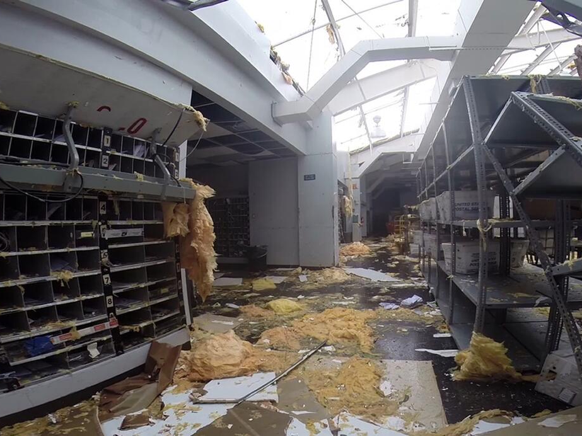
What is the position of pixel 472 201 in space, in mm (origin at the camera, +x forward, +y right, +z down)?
(2993, 1744, -159)

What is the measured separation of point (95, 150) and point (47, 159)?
296mm

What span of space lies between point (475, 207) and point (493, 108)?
908 millimetres

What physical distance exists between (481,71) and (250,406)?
193 inches

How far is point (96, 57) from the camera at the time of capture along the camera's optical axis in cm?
250

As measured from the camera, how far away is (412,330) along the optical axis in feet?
10.8

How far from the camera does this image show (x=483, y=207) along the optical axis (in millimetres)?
2303

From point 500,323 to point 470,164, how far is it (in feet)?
5.63

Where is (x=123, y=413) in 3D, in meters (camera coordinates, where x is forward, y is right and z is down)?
(2.08, -1.00, 1.19)

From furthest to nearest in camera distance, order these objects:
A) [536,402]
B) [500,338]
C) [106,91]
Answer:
[500,338], [106,91], [536,402]

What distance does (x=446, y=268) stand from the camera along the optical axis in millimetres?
3573

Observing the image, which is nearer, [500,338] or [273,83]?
[500,338]

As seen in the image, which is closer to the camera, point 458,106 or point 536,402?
point 536,402

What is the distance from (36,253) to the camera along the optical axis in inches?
84.3

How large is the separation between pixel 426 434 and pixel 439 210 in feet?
8.28

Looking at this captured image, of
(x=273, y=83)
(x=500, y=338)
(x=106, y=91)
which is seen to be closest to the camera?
(x=106, y=91)

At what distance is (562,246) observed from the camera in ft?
6.35

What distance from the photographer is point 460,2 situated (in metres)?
3.79

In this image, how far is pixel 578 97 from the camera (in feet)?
8.58

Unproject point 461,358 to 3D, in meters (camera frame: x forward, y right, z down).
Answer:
(2.36, 1.29, 1.06)

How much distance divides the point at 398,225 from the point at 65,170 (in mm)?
12961

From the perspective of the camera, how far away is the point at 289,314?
3987 millimetres

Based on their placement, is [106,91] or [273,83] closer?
[106,91]
